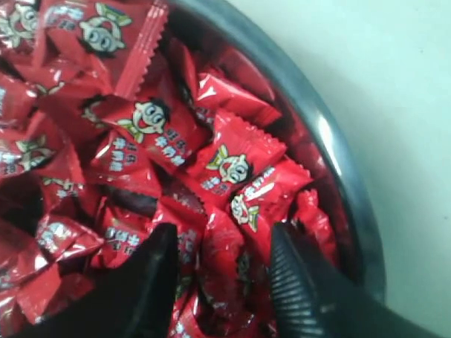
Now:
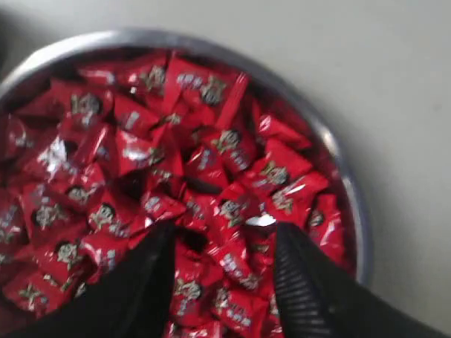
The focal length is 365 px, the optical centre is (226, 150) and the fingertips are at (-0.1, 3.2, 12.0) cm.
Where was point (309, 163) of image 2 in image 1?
[281, 145]
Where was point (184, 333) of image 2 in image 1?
out of view
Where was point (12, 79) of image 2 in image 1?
out of view
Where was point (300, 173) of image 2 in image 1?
[268, 162]
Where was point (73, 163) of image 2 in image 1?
out of view
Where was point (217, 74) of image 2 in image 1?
[110, 2]
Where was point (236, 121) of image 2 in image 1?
[159, 85]
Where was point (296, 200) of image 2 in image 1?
[264, 207]
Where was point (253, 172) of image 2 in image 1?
[198, 168]
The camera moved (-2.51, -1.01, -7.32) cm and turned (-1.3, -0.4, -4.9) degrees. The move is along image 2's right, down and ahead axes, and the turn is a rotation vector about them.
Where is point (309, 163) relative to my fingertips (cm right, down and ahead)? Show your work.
Same point in image 1: (281, 145)
Lens distortion: small
Corrected for the turn = (281, 145) rotated by (1.3, 0.4, 4.9) degrees = (284, 142)
Parallax in x = 284 - 309 = -25 px
Pixels from centre = 284 - 226 = 58 px
Depth = (focal length * move right - pixels from centre * move ahead) / parallax = (365 * (-2.51) - 58 * (-7.32)) / (-25) = (-916.15 - (-424.56)) / (-25) = -491.59 / (-25) = 19.7 cm
Right of the camera = (x - centre x) * depth / focal length = (309 - 226) * 19.7 / 365 = 4.5 cm
Down from the camera = (y - centre y) * depth / focal length = (163 - 150) * 19.7 / 365 = 0.7 cm
Offset = (right, down, depth) - fingertips = (4.5, 0.7, 19.7) - (-0.1, 3.2, 12.0) = (4.6, -2.5, 7.7) cm
Between the fingers? no
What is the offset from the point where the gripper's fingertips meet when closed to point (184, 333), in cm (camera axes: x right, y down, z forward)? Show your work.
Same point in image 1: out of view, so can't triangulate
Depth ~ 20.4 cm
Right of the camera = (x - centre x) * depth / focal length = (184 - 226) * 20.4 / 365 = -2.3 cm
Down from the camera = (y - centre y) * depth / focal length = (333 - 150) * 20.4 / 365 = 10.2 cm
Offset = (right, down, depth) - fingertips = (-2.3, 10.2, 20.4) - (-0.1, 3.2, 12.0) = (-2.2, 7.0, 8.4) cm
Between the fingers? no
